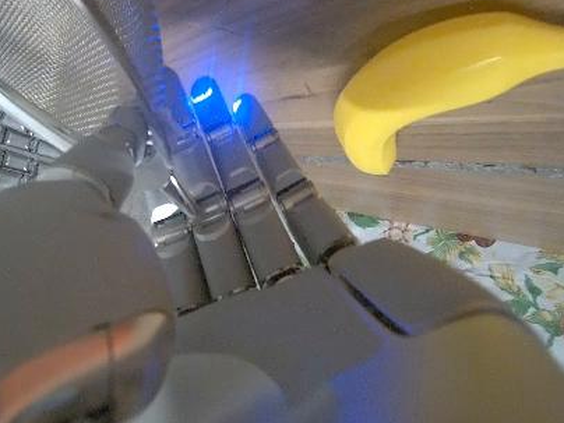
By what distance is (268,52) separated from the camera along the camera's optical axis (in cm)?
19.2

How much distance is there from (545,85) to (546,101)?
0.54 inches

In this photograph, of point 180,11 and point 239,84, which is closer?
point 180,11

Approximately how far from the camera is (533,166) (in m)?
0.249

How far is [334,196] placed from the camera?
1.694 feet

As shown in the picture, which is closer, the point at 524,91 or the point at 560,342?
the point at 524,91

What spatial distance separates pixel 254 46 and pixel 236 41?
11 mm

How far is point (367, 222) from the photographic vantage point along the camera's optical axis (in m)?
0.595

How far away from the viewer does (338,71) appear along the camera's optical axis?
0.194 m

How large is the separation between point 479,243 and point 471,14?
0.425 metres

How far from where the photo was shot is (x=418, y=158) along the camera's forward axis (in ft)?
0.943

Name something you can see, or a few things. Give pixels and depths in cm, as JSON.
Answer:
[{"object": "yellow toy banana", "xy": [485, 52], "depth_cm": 13.1}]

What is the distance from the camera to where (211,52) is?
207 mm

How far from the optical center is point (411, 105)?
155 millimetres

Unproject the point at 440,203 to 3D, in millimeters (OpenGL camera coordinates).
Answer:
(173, 9, -392)

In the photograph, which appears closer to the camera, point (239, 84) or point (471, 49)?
point (471, 49)

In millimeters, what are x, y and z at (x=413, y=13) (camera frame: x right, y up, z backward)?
(53, 76, -143)

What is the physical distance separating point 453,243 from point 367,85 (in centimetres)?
42.0
